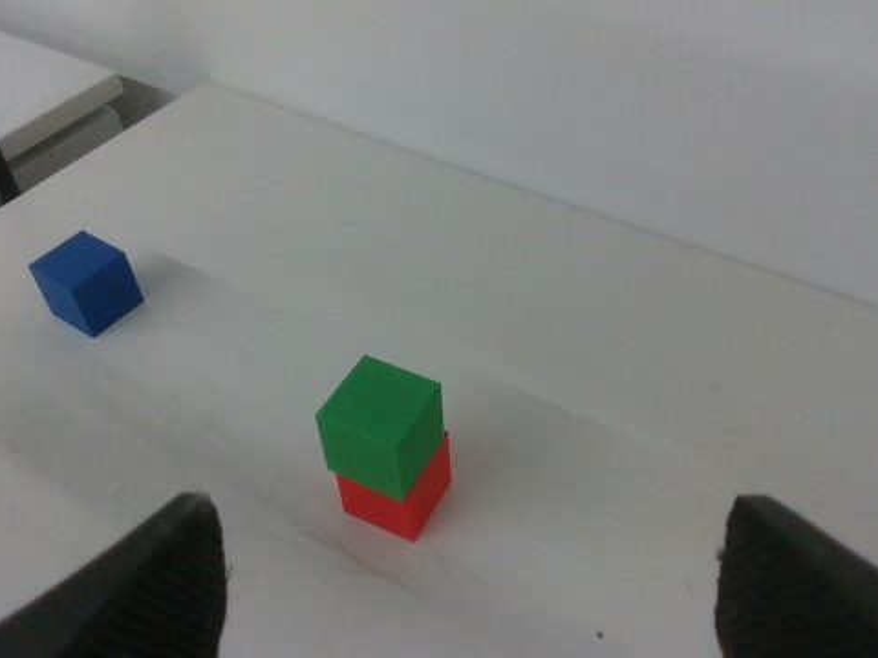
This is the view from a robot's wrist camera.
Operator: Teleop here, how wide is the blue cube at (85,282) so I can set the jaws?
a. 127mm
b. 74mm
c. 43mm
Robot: b.
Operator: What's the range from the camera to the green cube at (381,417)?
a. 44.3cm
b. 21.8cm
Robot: a.
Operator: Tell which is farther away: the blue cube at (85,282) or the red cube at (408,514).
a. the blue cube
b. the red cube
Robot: a.
